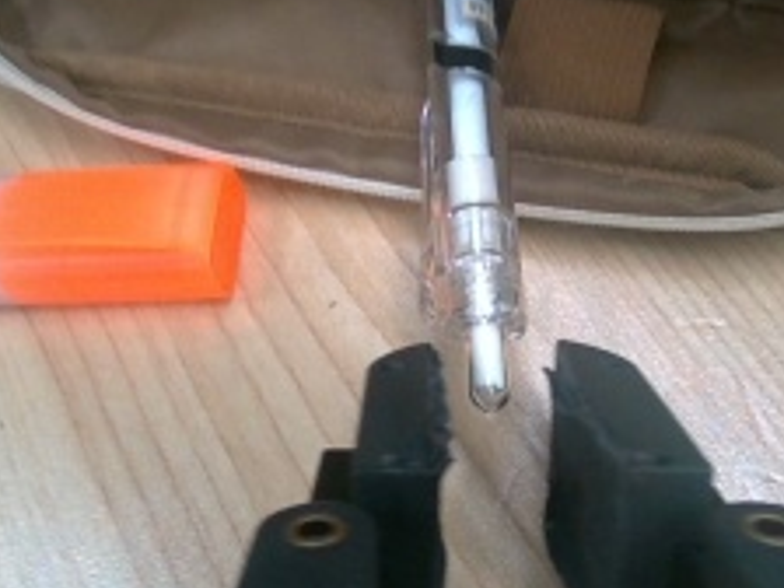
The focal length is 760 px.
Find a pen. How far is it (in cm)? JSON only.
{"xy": [470, 285], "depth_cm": 9.2}
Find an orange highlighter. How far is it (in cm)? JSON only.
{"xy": [117, 232], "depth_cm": 12.5}
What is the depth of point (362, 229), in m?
0.137
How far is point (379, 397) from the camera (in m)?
0.087
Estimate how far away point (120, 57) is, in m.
0.154
